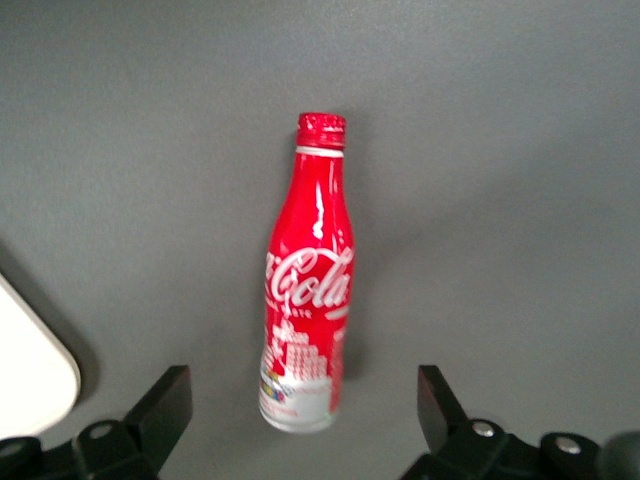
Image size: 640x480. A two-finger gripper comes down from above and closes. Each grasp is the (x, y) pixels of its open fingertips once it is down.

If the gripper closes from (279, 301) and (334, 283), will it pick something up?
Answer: No

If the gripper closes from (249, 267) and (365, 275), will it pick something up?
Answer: Yes

